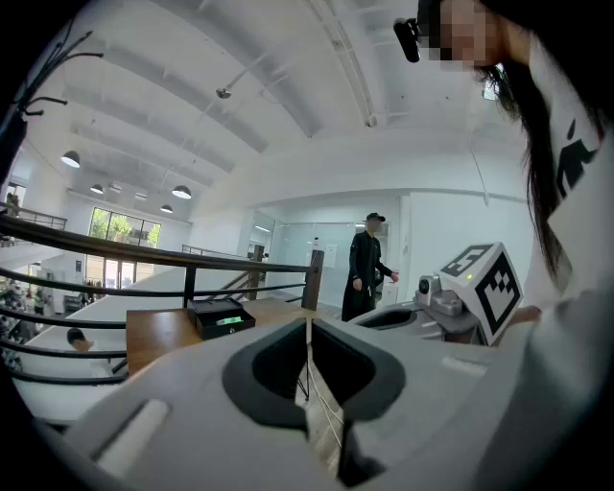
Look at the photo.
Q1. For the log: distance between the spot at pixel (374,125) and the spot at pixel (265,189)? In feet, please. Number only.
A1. 7.8

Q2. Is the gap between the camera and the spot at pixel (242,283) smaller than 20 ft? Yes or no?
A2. yes

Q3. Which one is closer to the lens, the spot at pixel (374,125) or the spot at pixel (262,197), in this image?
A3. spot at pixel (374,125)

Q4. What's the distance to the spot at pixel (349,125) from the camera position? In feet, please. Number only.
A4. 6.9

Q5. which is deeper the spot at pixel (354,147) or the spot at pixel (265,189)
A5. spot at pixel (265,189)

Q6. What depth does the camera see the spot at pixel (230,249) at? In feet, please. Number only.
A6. 11.7

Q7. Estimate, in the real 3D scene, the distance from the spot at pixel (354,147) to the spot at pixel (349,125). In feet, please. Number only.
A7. 1.8

